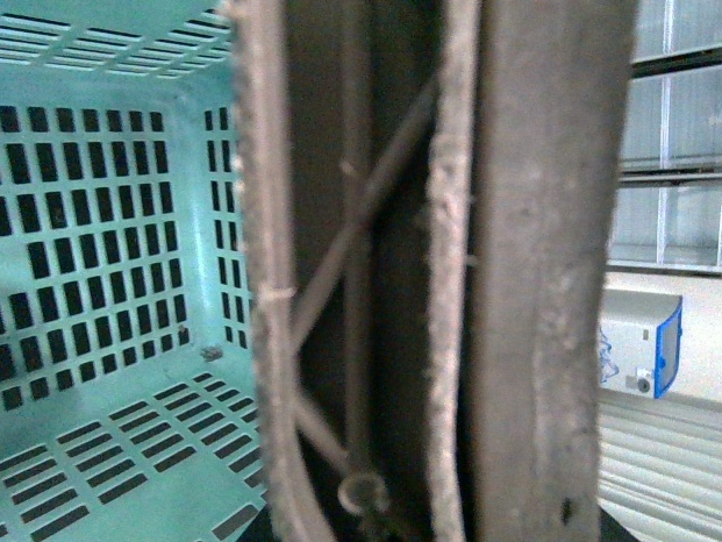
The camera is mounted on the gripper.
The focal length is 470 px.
Q1. Compare the spot at pixel x=98, y=485 with the spot at pixel x=207, y=425: which one is closer to the camera?
A1. spot at pixel x=98, y=485

Q2. Compare the spot at pixel x=188, y=487 with the spot at pixel x=98, y=209: which one is closer to the camera?
A2. spot at pixel x=188, y=487

Q3. Compare the spot at pixel x=206, y=191 with the spot at pixel x=12, y=109: which one is closer to the camera?
A3. spot at pixel x=12, y=109

